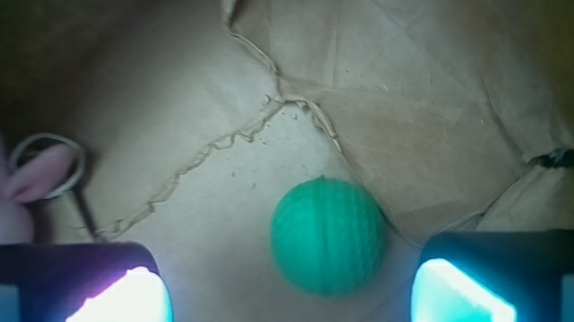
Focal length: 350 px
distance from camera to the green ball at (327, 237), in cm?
12.4
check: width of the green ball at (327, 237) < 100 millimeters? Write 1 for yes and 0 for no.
1
